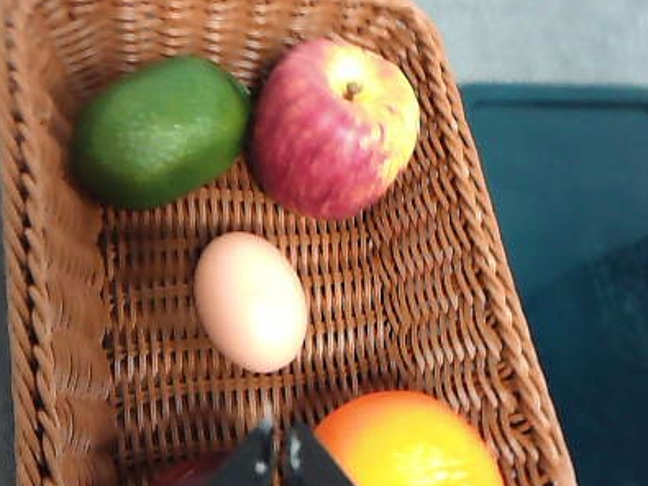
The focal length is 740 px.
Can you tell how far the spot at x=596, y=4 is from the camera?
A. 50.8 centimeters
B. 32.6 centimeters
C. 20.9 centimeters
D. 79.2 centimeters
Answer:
A
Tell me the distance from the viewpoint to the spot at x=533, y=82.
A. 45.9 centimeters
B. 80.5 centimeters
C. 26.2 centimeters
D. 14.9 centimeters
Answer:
A
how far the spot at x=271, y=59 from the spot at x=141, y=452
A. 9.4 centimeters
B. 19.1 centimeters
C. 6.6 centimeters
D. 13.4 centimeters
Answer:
B
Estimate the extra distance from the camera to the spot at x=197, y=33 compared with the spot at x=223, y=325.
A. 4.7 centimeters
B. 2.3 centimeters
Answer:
A
